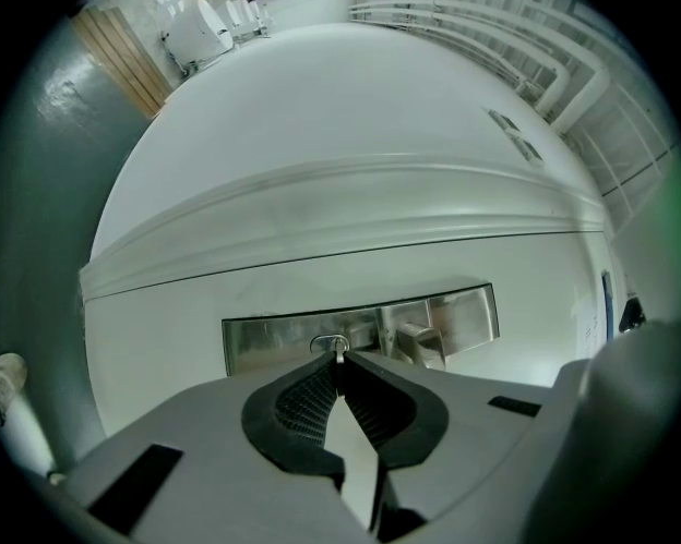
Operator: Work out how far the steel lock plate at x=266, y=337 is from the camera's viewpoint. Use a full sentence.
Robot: Measured from the camera, the steel lock plate at x=266, y=337 is 15.4cm away.
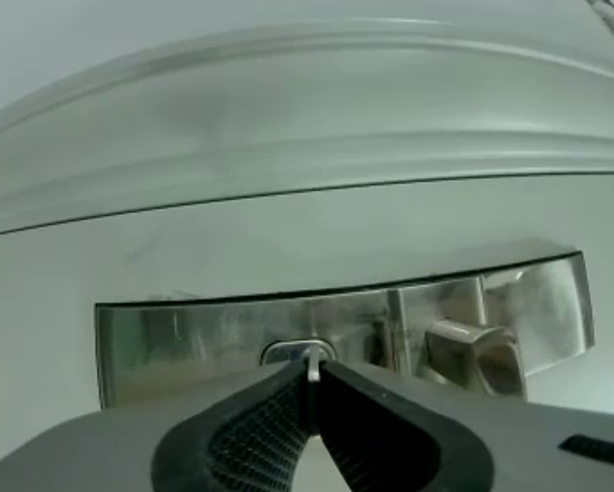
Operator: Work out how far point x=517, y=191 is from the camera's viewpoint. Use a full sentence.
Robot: Measured from the camera, point x=517, y=191 is 15.1cm away.
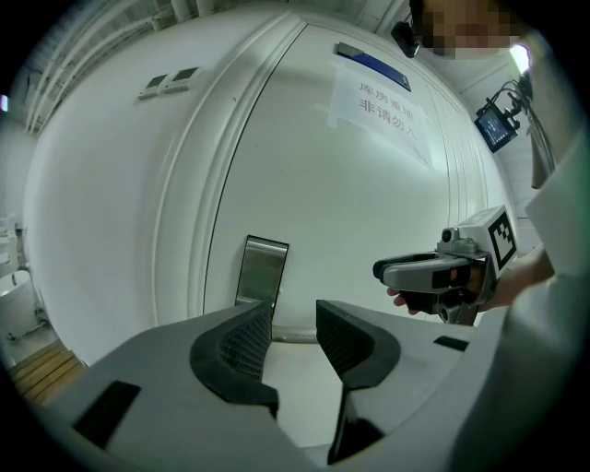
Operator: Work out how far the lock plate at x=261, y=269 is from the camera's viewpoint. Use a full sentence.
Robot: Measured from the camera, the lock plate at x=261, y=269 is 21.6cm away.
